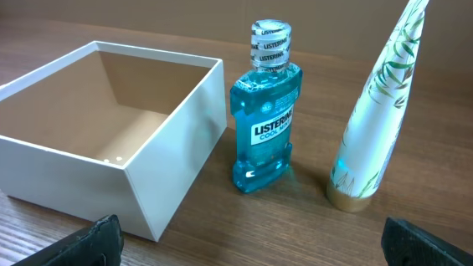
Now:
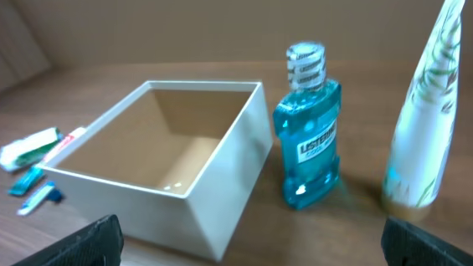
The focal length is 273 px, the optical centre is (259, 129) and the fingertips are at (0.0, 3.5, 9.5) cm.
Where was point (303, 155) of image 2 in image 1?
[257, 137]
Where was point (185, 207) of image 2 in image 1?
[123, 180]
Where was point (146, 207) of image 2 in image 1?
[78, 179]
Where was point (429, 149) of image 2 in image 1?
[377, 141]
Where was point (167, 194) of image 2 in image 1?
[102, 164]
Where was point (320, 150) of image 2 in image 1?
[274, 134]
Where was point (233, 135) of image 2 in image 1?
[186, 109]
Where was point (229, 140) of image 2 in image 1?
[181, 114]
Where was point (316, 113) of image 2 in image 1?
[275, 95]
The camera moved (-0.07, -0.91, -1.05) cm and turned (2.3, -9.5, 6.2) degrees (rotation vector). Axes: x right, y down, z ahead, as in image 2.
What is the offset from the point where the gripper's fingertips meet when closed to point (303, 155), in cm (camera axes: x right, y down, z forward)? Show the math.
In image 1: (257, 137)
Lens distortion: small
With the camera's turn undone = (257, 137) rotated by (-2.3, 9.5, -6.2) degrees = (304, 146)
Shift in y = 146 - 155 = -9 px, too small to triangulate
Depth: about 26.4 cm
Right of the camera = (x - centre x) * depth / focal length = (303 - 259) * 26.4 / 273 = 4.3 cm
Down from the camera = (y - centre y) * depth / focal length = (155 - 129) * 26.4 / 273 = 2.5 cm
From the fingertips = (right, down, depth) - fingertips = (4.3, 2.5, 26.4) - (0.0, 3.5, 9.5) = (4.3, -1.0, 16.9) cm
Between the fingers? no
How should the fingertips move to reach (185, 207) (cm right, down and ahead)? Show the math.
In image 1: (123, 180)
Lens distortion: small
With the camera's turn undone = (123, 180) rotated by (-2.3, 9.5, -6.2) degrees = (181, 199)
Shift in y = 199 - 207 = -8 px, too small to triangulate
Depth: about 21.9 cm
Right of the camera = (x - centre x) * depth / focal length = (185 - 259) * 21.9 / 273 = -5.9 cm
Down from the camera = (y - centre y) * depth / focal length = (207 - 129) * 21.9 / 273 = 6.3 cm
From the fingertips = (right, down, depth) - fingertips = (-5.9, 6.3, 21.9) - (0.0, 3.5, 9.5) = (-5.9, 2.8, 12.4) cm
Between the fingers? no
